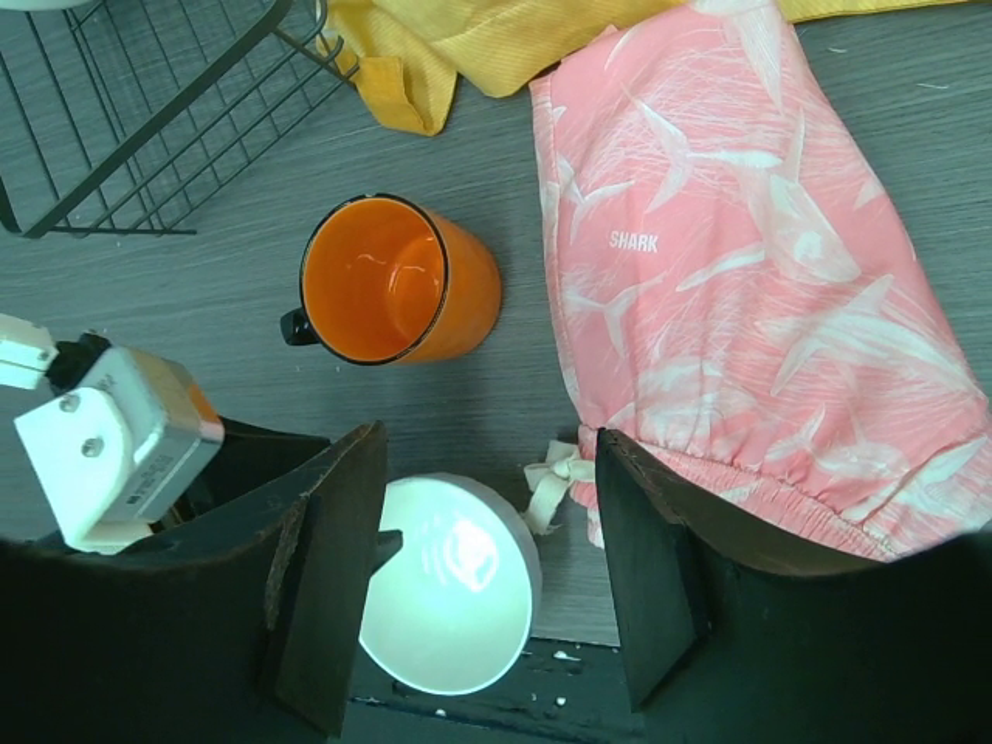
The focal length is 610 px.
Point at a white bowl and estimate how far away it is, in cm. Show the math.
Pixel: (453, 603)
Opposite edges: (435, 694), (474, 480)
Size in the image = √((474 - 435)² + (694 - 480)²) = 218 px
Physical size ≈ 11.8 cm
Distance = focal length × physical size / size in the image = 610 × 11.8 / 218 = 33.0 cm
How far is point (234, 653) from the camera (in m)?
0.07
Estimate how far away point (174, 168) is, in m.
0.47
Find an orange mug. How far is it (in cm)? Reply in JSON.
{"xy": [397, 285], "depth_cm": 39.3}
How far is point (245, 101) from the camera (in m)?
0.44
